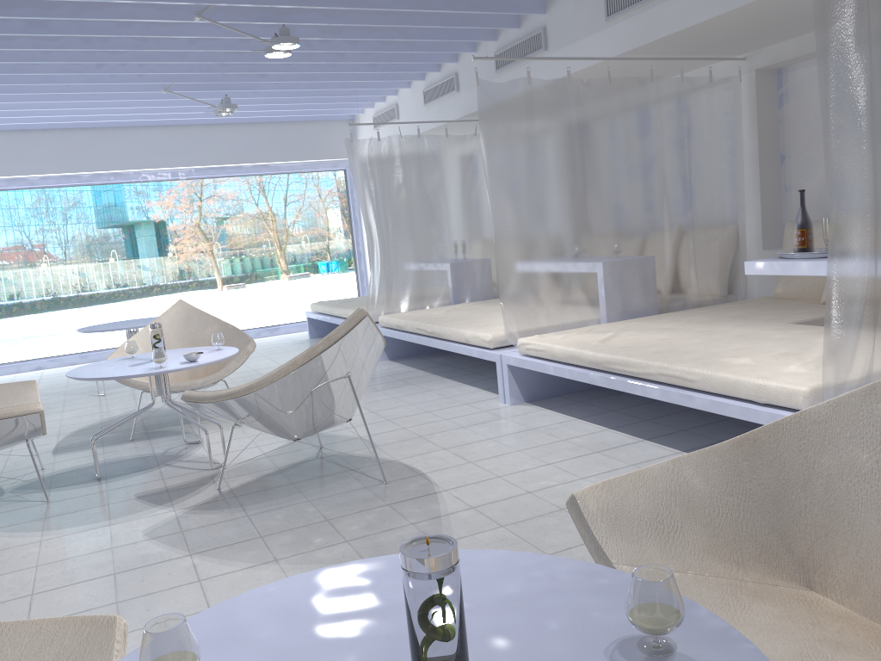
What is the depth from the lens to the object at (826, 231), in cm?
357.4
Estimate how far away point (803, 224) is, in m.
3.614
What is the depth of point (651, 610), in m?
0.864
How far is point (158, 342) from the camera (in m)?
3.843
